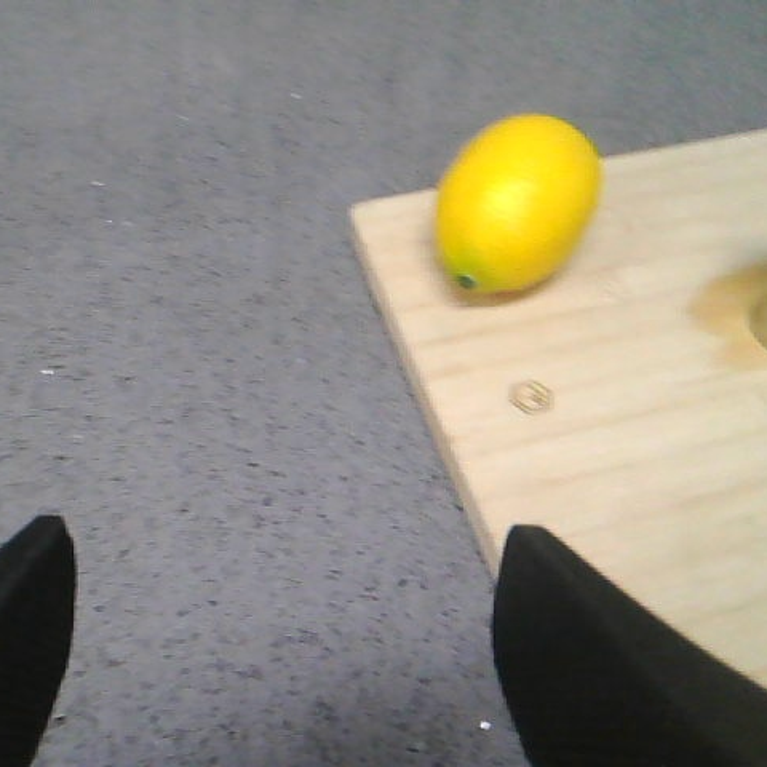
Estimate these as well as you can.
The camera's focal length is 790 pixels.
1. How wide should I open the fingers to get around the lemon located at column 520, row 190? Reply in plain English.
The breadth of the lemon located at column 520, row 190 is about 6.2 centimeters.
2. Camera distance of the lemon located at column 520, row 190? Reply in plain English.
The picture puts the lemon located at column 520, row 190 at a depth of 32.0 centimeters.
